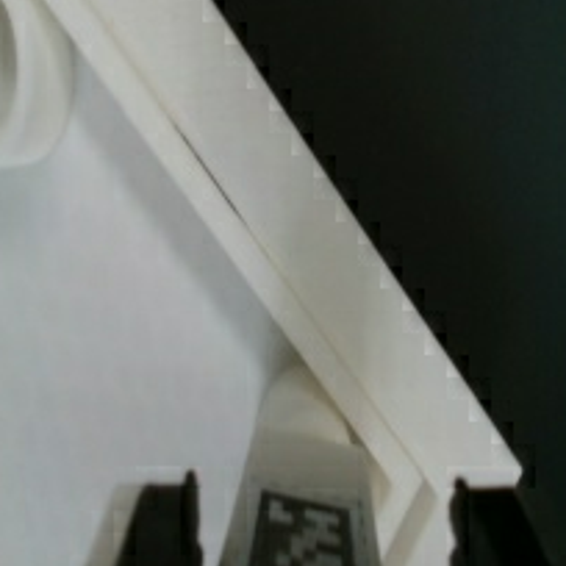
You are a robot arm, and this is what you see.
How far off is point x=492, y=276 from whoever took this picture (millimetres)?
155mm.
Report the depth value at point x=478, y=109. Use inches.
5.8in.
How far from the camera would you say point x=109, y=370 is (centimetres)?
14.9cm.
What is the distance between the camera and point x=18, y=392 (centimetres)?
14.8cm.
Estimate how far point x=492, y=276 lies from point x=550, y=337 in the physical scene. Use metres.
0.027m.
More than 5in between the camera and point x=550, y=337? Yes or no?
Yes.
